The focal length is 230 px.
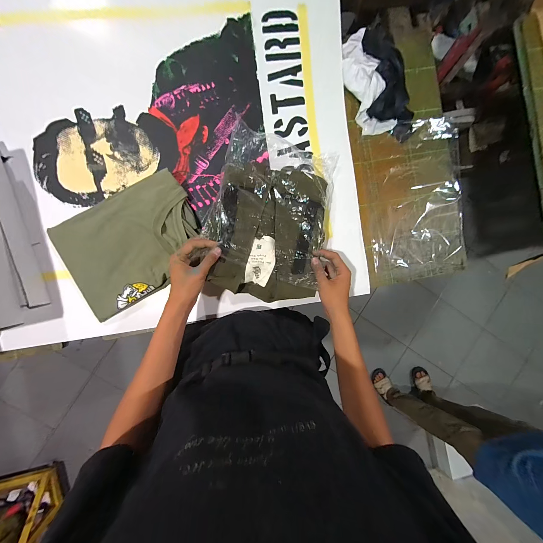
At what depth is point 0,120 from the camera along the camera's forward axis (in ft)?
1.556

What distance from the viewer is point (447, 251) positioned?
0.546 meters

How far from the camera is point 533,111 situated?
58.8 centimetres

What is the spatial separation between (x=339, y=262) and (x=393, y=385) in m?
1.392

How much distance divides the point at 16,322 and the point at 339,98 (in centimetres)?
82.3

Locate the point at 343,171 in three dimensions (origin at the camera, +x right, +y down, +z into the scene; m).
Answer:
(0.169, -0.236, 0.537)

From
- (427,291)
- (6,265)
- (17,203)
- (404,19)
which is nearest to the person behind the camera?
(6,265)

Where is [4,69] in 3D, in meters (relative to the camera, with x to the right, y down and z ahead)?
(-0.536, -0.405, 0.457)

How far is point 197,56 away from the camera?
48.5 cm

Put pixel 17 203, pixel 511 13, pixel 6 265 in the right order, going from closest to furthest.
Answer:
pixel 6 265 → pixel 17 203 → pixel 511 13

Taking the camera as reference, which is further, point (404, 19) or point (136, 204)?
point (404, 19)

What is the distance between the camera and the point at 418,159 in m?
0.552

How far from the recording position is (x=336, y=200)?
0.540m

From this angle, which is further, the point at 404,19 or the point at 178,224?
the point at 404,19

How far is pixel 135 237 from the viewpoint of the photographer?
0.482 m

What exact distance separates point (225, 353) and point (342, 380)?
0.738 ft

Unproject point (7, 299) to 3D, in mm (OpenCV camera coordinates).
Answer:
(-486, 52, 420)

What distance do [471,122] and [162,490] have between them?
175.4 cm

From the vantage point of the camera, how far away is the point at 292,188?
0.491 metres

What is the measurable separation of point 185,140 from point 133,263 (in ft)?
0.969

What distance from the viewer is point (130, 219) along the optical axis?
479 millimetres

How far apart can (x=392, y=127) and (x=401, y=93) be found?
3.03 inches

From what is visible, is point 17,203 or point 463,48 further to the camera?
point 463,48
